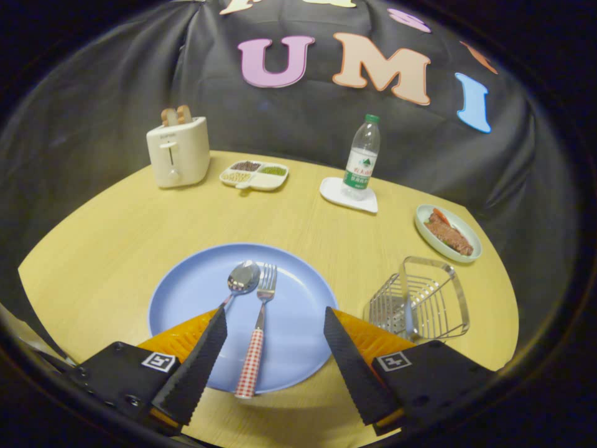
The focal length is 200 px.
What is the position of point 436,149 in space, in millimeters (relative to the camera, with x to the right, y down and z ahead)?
(487, -301, 539)

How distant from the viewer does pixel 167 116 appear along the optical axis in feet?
1.206

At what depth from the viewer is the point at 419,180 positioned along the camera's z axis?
63.3 cm

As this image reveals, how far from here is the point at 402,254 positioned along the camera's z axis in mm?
338

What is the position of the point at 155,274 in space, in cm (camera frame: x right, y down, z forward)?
(-20.7, 8.3, 23.5)

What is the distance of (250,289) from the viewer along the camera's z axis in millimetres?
239

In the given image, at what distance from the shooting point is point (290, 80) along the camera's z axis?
521mm

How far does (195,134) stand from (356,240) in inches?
16.73

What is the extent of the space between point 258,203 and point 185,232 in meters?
0.164

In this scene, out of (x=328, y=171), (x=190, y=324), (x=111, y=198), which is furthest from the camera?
(x=328, y=171)

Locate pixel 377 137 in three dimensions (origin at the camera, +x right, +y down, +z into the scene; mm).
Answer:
(174, -216, 382)

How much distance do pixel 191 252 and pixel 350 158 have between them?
0.387 metres

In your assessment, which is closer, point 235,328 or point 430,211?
point 235,328

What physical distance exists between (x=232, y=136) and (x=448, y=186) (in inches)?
33.66

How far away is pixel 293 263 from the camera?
0.266 m

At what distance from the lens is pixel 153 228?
0.311 meters

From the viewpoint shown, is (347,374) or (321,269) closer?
(347,374)

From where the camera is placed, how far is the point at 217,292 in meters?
0.225

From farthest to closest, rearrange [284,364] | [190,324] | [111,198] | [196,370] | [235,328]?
[111,198]
[235,328]
[284,364]
[190,324]
[196,370]

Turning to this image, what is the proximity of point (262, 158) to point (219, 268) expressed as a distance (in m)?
0.500

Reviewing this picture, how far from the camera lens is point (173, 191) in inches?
16.43

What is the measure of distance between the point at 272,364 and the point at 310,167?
0.581 meters

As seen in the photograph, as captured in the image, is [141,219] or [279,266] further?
[141,219]
